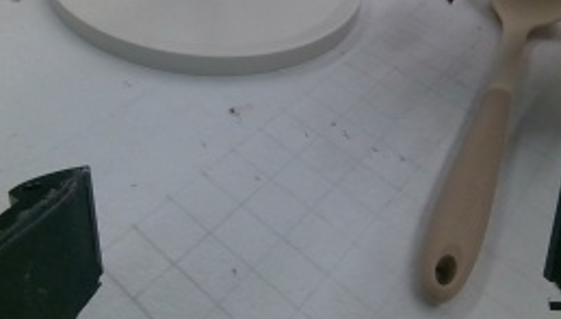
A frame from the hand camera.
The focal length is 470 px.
1. how far pixel (308, 315) from pixel (263, 228)
In cm, please. Just the number.
4.1
2. Give me the direct distance from pixel (256, 96) to pixel (406, 172). In cm, please. Just the number.
8.7
3. what depth is pixel (263, 228) at
In cm, please. Just the number.
19.9
4. Please tell me the depth of pixel (308, 315) as seen from the camera. In cm, please. Just the number.
17.7
5. What is the depth value of pixel (154, 226) (cm)? Just the number.
19.2
6. pixel (256, 96) further from lens than pixel (289, 298)
Yep
7. What's the camera's distance to pixel (393, 148) (cm)? Just the number.
24.3
8. Checking: how far is pixel (406, 172) from my camera right now (cm)? Just the number.
23.3
